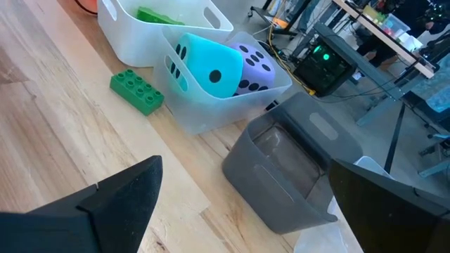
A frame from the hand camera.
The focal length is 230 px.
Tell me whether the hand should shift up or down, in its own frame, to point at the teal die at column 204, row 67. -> Up
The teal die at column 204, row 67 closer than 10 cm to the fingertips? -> No
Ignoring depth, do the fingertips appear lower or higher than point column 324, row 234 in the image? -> Higher
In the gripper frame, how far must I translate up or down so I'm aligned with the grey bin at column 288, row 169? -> Down by 13.7 cm
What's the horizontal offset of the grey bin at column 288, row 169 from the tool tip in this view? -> Right by 9.1 cm
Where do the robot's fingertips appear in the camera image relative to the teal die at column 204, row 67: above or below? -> Below
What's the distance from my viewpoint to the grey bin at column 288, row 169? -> Approx. 36.8 cm
